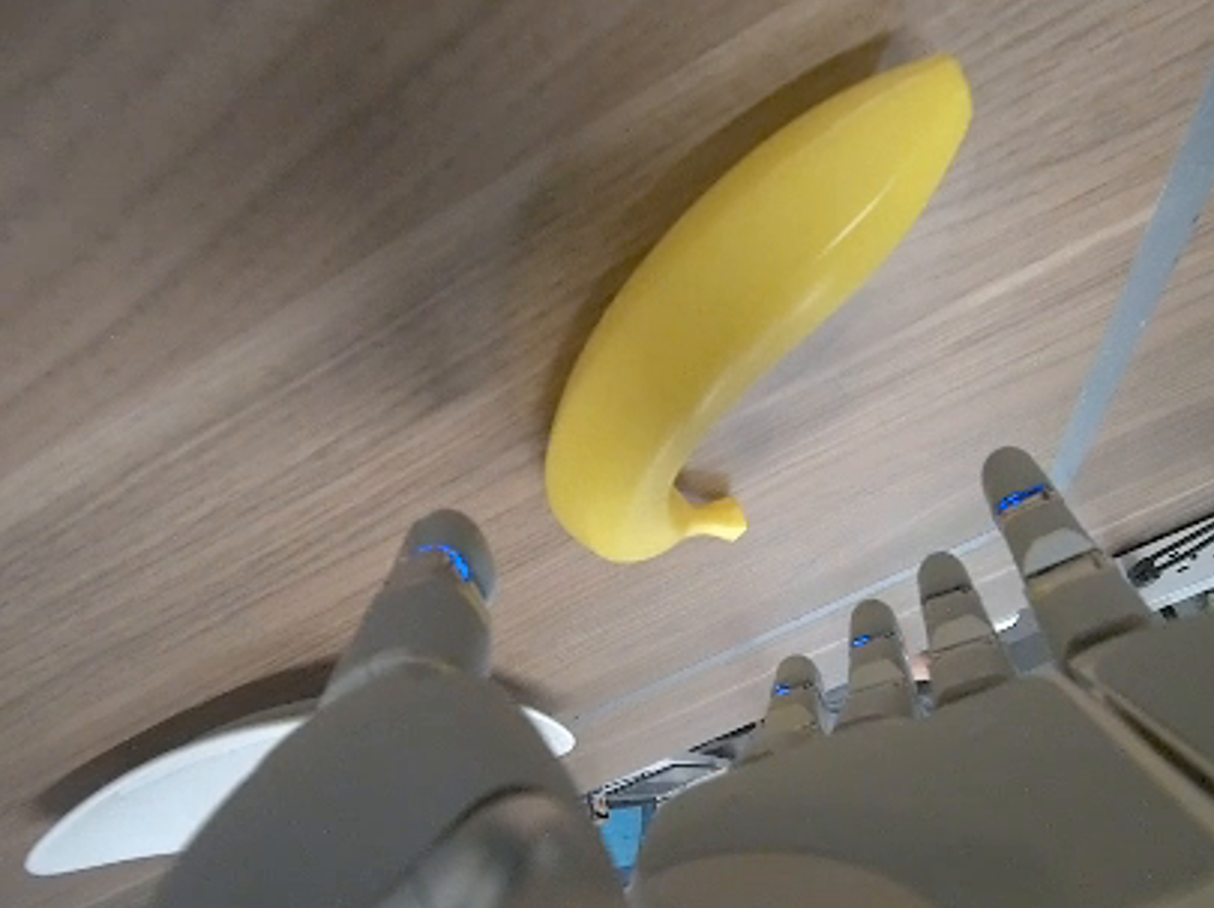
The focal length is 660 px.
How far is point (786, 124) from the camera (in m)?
0.134
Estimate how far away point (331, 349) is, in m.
0.152
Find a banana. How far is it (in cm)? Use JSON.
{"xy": [759, 316], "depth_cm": 15.0}
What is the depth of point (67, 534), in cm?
17.4
